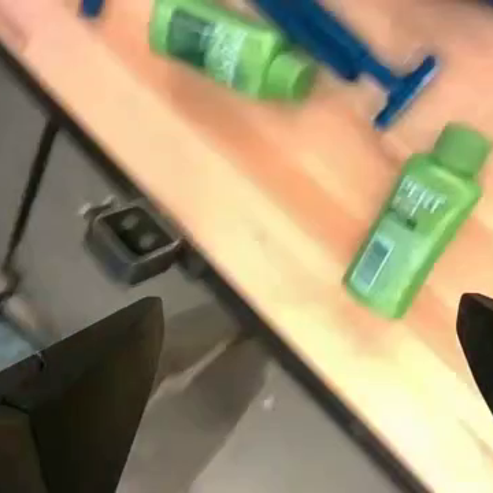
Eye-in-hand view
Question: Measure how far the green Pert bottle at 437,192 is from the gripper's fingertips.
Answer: 0.117 metres.

